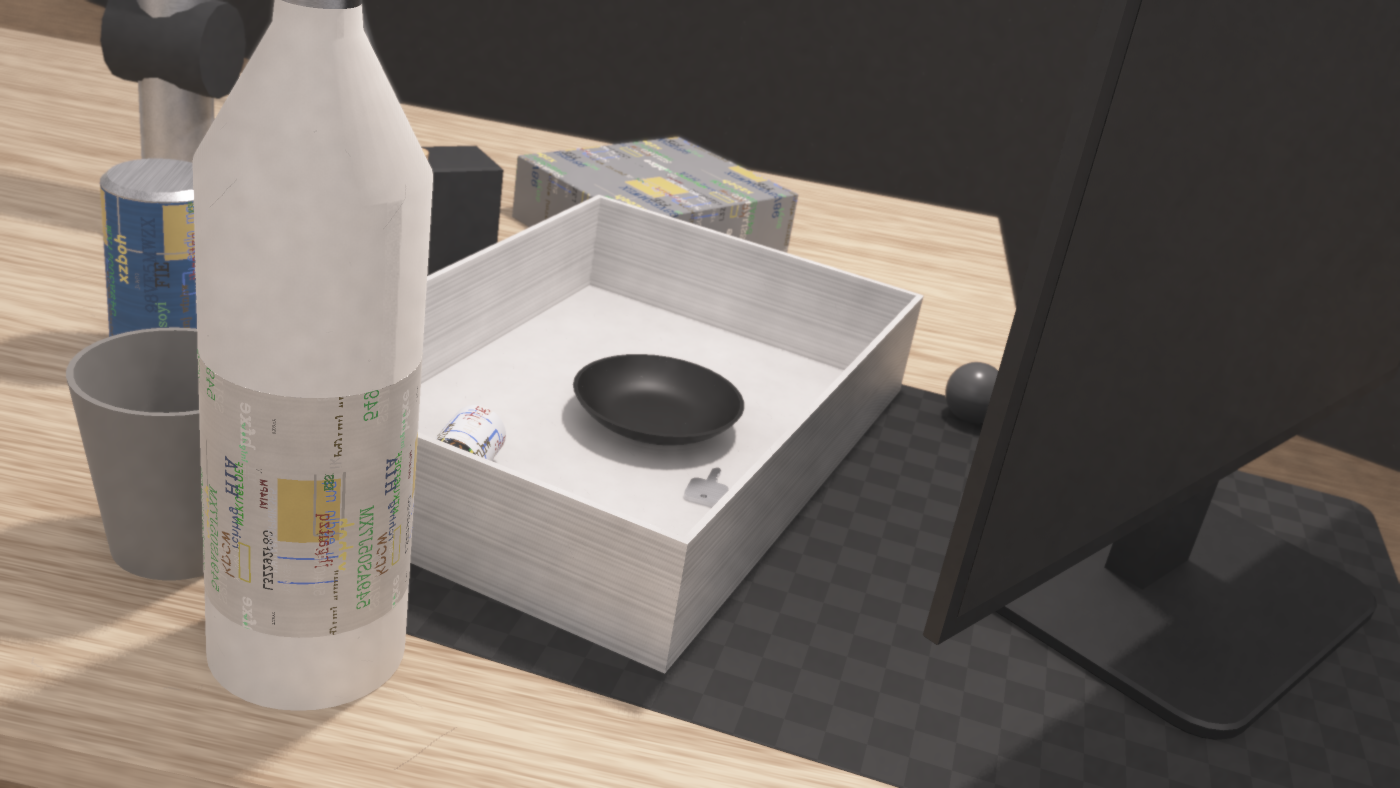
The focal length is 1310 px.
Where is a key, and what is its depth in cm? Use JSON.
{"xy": [706, 489], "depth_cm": 77.0}
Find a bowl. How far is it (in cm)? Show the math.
Location: (658, 398)
Edges: (573, 387), (742, 412)
Apparent size = sqrt((742 - 573)^2 + (412 - 387)^2) = 171 px
True size: about 10.9 cm
Depth = focal length * true size / apparent size = 1310 * 10.9 / 171 = 83.5 cm
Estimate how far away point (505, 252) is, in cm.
88.2
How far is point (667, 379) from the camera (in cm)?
87.2
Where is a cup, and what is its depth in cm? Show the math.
Location: (144, 447)
Edges: (131, 331), (137, 575)
Apparent size = sqrt((137 - 131)^2 + (575 - 331)^2) = 244 px
True size: about 11.8 cm
Depth = focal length * true size / apparent size = 1310 * 11.8 / 244 = 63.4 cm
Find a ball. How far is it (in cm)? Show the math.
Location: (970, 391)
Edges: (960, 418), (976, 362)
Apparent size = sqrt((976 - 960)^2 + (418 - 362)^2) = 58 px
True size: about 4.0 cm
Depth = focal length * true size / apparent size = 1310 * 4.0 / 58 = 90.3 cm
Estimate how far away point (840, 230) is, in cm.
123.2
